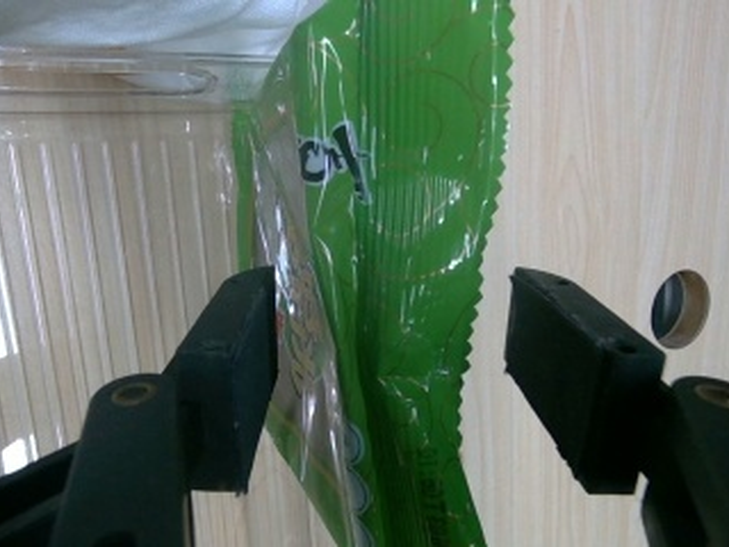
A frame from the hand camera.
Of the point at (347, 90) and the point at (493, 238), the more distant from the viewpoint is the point at (493, 238).
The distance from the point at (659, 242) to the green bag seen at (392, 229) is 28.1 cm.
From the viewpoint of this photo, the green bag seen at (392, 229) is 6.4 cm away.
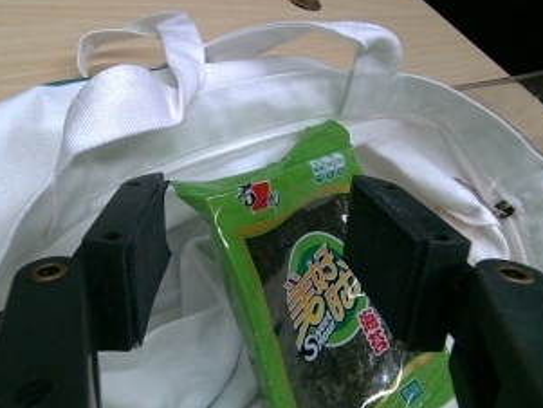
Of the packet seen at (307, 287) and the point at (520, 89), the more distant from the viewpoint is the point at (520, 89).
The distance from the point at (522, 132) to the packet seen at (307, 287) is 40.7 cm.
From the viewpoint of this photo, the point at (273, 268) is 16.1 cm away.
